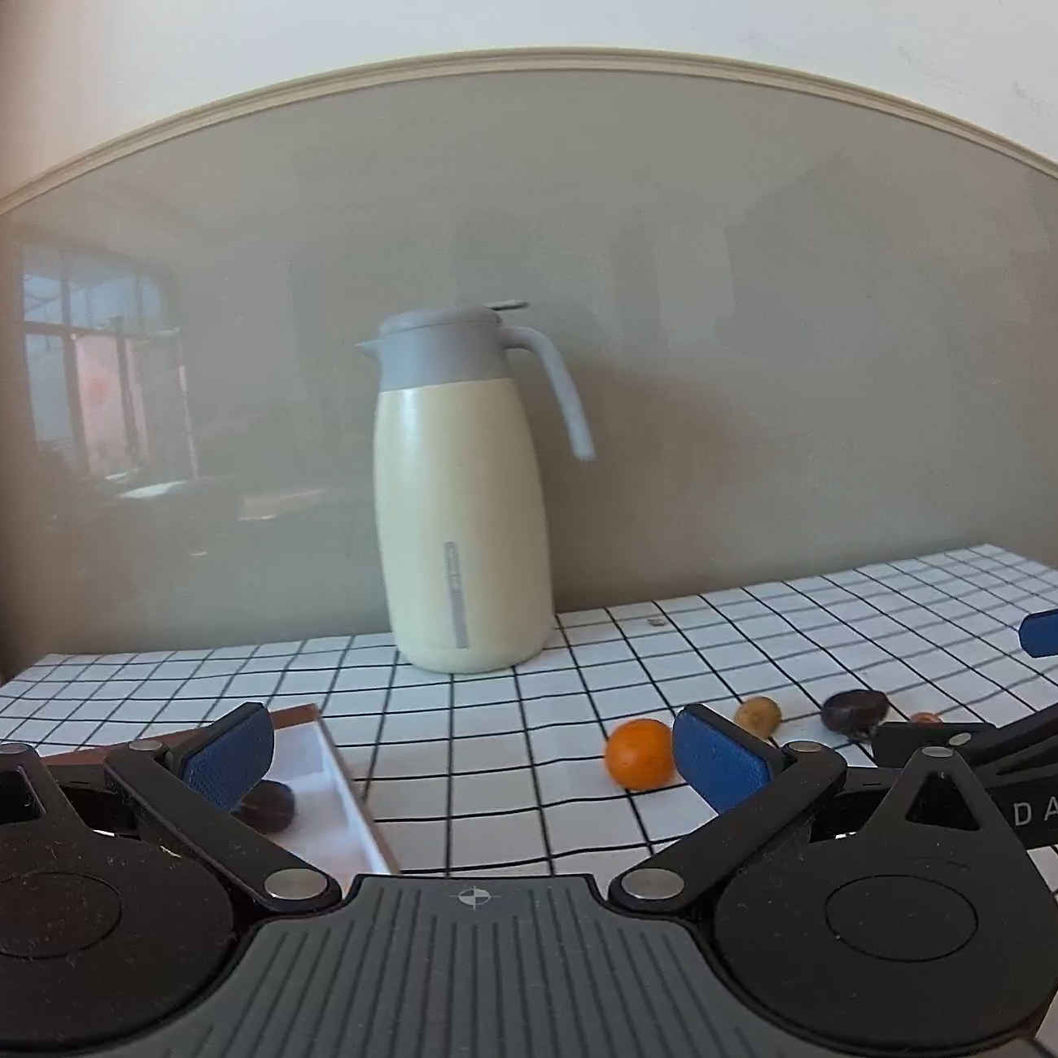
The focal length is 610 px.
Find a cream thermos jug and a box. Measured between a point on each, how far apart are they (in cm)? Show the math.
Cream thermos jug: at (459, 494), depth ≈ 43.3 cm
Box: at (333, 832), depth ≈ 28.8 cm
Gap in the image plane ≈ 19.8 cm
Depth gap = 43.3 − 28.8 = 14.5 cm
Straight-line distance = √(gap in the image plane² + depth gap²) = √(19.8² + 14.5²) = 24.5 cm
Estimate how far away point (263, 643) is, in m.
0.602
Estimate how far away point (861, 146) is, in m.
0.479
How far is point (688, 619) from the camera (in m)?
0.520
